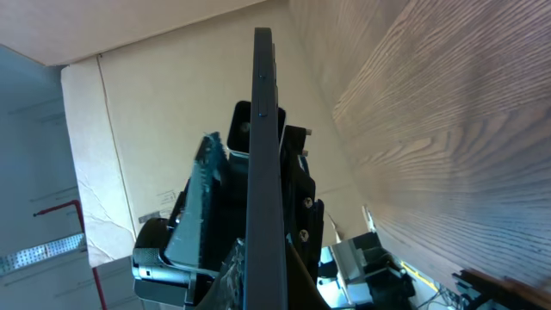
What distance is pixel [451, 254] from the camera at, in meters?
Maybe 0.439 m.
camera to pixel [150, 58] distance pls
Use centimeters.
About 91.0 cm from the camera.
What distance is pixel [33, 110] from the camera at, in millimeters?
Its depth is about 2143 mm.
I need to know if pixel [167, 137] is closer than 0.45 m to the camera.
no
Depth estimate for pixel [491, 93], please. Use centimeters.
Its depth is about 26.5 cm.
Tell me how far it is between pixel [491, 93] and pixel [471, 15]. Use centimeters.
Around 7.5 cm, point to point.
